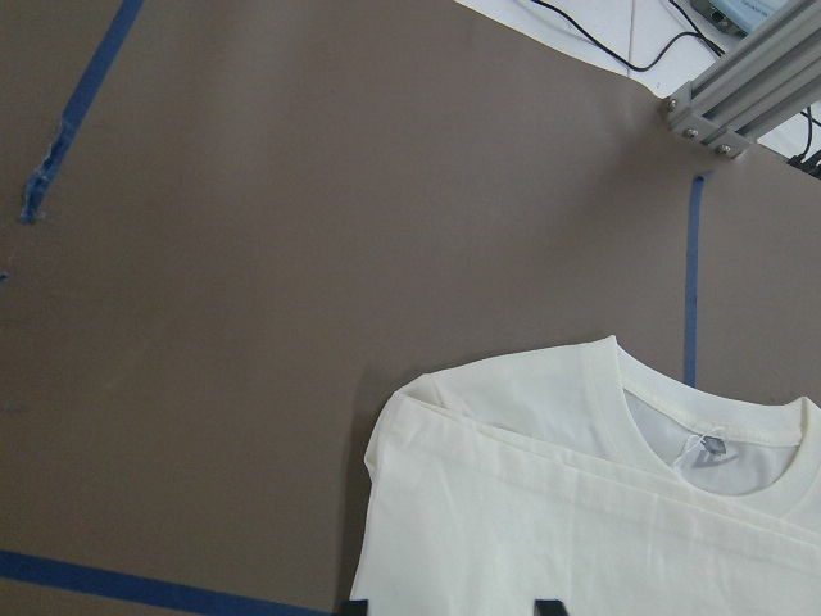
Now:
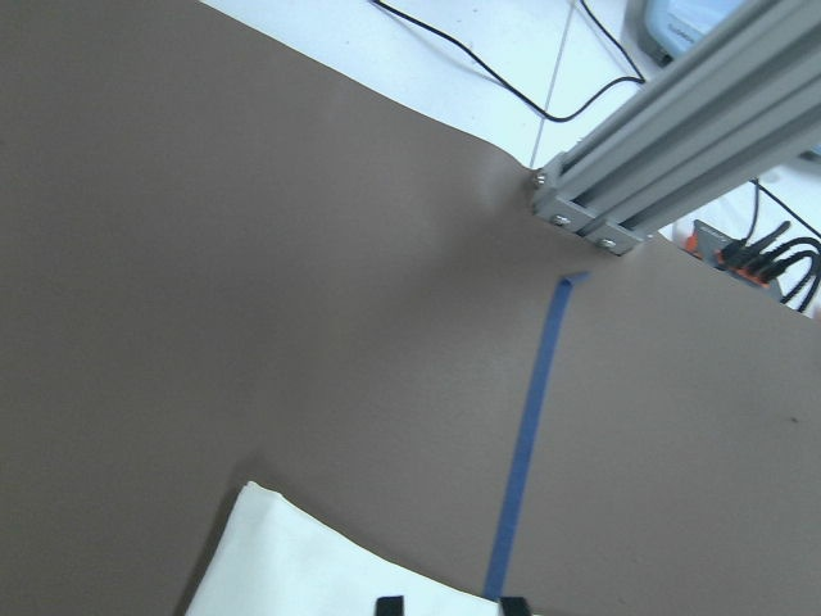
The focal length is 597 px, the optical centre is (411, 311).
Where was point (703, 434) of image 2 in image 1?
[810, 288]
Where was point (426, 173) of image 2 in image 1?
[592, 103]
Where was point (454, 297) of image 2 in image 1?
[627, 191]
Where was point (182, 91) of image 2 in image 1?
[427, 52]
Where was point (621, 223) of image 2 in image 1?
[737, 131]
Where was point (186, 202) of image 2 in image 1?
[447, 130]
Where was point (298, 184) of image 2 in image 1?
[512, 114]
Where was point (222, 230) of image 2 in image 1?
[473, 148]
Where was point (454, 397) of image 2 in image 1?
[640, 261]
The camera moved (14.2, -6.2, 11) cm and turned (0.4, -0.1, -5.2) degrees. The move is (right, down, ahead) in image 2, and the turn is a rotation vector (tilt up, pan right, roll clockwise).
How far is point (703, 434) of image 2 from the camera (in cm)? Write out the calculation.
Same point in image 1: (810, 288)
Lens distortion: small
Corrected for the turn = (810, 288) rotated by (-0.4, 0.1, 5.2) degrees = (812, 328)
Parallax in x = 812 - 703 = 109 px
Pixels from centre = 812 - 411 = 401 px
Depth = (focal length · move right - pixels from centre · move ahead) / parallax = (597 · 14.2 - 401 · 11) / 109 = (8477.4 - 4411) / 109 = 4066.4 / 109 = 37.3 cm
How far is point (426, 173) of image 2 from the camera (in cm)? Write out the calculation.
Same point in image 1: (592, 103)
Lens distortion: small
Corrected for the turn = (592, 103) rotated by (-0.4, 0.1, 5.2) degrees = (611, 125)
Parallax in x = 611 - 426 = 185 px
Pixels from centre = 611 - 411 = 200 px
Depth = (focal length · move right - pixels from centre · move ahead) / parallax = (597 · 14.2 - 200 · 11) / 185 = (8477.4 - 2200) / 185 = 6277.4 / 185 = 33.9 cm
